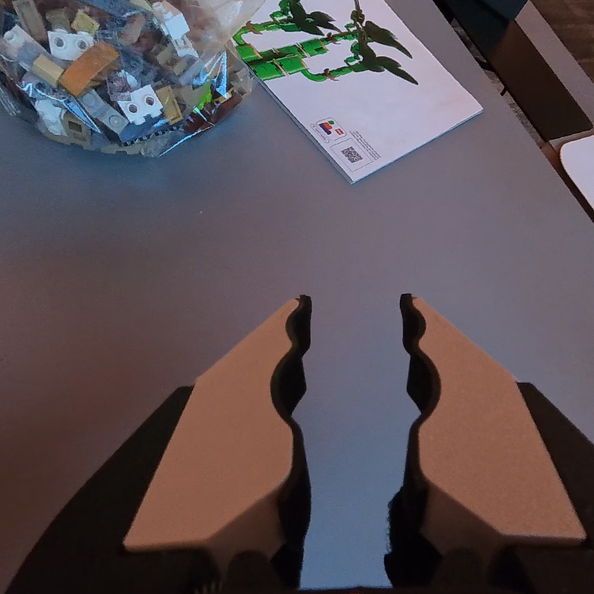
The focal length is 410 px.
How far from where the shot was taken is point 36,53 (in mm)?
196

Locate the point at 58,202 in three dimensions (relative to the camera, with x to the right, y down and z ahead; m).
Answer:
(-0.108, -0.042, 0.221)

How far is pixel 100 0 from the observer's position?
208 millimetres

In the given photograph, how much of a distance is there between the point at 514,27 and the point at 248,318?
468 mm

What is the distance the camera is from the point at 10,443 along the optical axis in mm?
170

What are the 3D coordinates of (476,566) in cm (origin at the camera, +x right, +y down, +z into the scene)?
(2.6, 3.8, 5.2)

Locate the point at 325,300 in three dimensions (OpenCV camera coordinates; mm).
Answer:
(18, 3, 232)

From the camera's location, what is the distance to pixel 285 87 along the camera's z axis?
29.9cm

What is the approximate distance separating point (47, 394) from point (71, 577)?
0.448 ft

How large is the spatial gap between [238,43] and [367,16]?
0.134 metres

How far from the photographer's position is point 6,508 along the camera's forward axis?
16.0 cm

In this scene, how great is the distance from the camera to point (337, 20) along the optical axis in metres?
0.351

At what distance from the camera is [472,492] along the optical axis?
0.063 m

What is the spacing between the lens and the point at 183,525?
66mm

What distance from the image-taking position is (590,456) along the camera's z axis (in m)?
0.066
